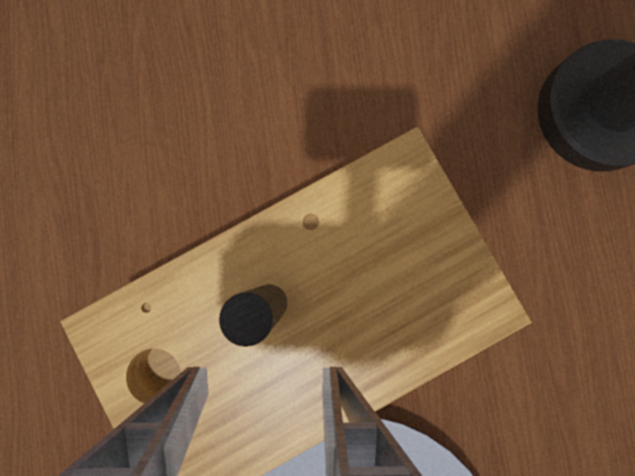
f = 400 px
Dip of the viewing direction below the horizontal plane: 86°
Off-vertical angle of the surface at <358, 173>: 90°
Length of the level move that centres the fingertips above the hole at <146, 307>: 3 in
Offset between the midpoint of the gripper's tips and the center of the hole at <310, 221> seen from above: 2 in
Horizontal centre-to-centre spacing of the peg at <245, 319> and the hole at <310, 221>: 2 in
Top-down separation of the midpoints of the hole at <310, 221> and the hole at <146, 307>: 4 in
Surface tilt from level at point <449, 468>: 24°
